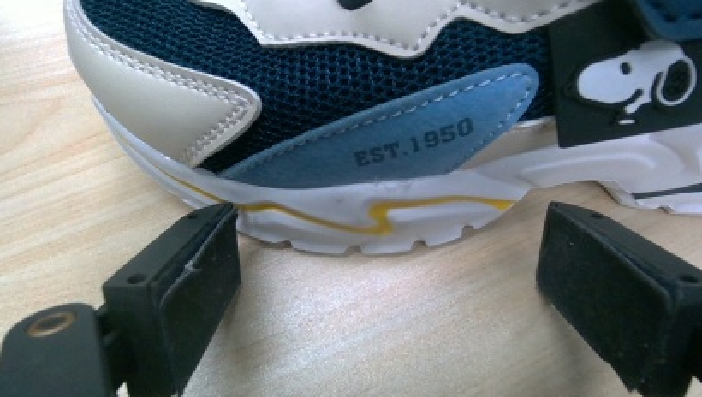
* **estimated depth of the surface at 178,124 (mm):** 82
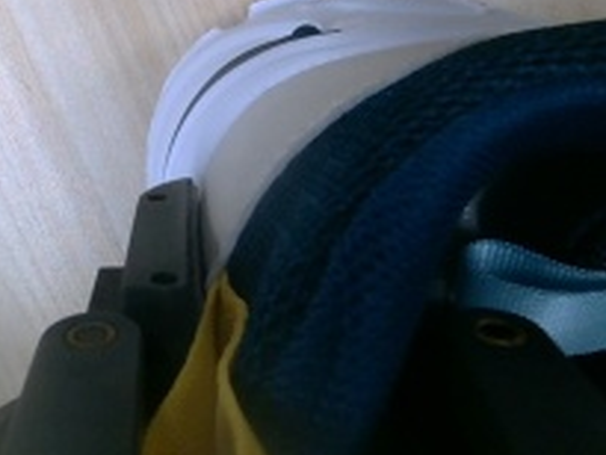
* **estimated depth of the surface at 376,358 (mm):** 72
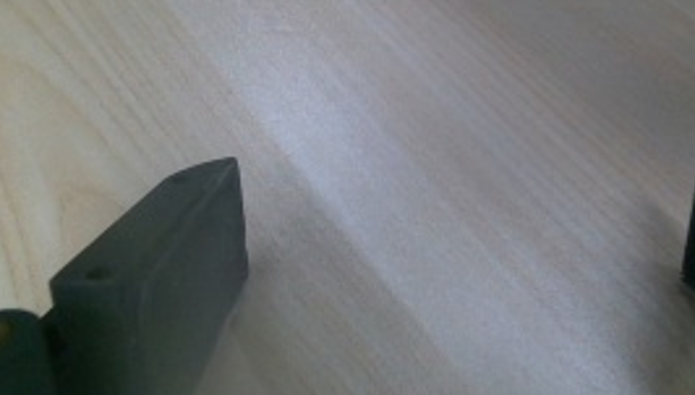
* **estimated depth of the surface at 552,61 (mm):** 118
